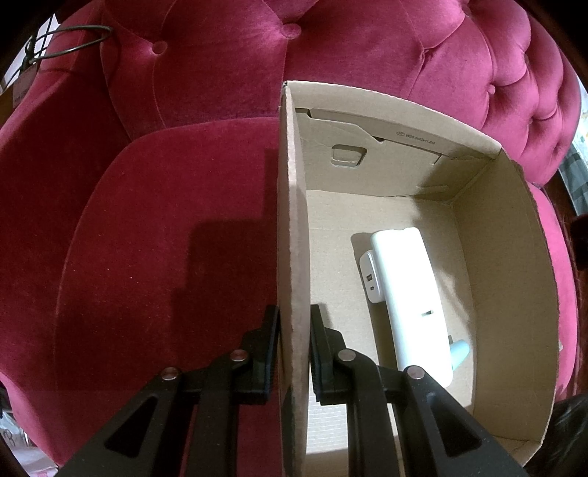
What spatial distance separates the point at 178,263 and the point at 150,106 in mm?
265

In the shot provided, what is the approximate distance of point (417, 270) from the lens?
14.8cm

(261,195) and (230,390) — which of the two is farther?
(261,195)

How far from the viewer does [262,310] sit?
175 mm

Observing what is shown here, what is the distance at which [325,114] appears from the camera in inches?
5.35

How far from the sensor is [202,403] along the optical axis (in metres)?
0.053

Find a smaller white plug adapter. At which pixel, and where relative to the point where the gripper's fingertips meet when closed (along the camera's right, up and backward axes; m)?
(369,275), offset (0.066, 0.017, -0.042)

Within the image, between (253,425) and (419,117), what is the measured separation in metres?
0.266

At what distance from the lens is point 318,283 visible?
18.5 cm

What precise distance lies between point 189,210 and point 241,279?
0.308 ft

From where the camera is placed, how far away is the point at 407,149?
0.158 meters

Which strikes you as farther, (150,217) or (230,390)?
(150,217)

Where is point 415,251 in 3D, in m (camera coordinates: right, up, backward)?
(0.097, 0.002, -0.153)

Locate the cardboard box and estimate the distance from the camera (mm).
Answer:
(290, 227), 80 mm

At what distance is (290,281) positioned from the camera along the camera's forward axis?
7.7 centimetres

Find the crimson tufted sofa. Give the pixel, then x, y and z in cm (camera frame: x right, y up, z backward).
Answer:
[165,238], at (-11.9, 1.4, -19.8)

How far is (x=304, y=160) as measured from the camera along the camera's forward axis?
181 millimetres

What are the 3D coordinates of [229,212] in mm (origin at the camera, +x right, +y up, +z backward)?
(-56, 39, -212)

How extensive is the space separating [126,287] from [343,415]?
223 millimetres

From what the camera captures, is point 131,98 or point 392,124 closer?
point 392,124
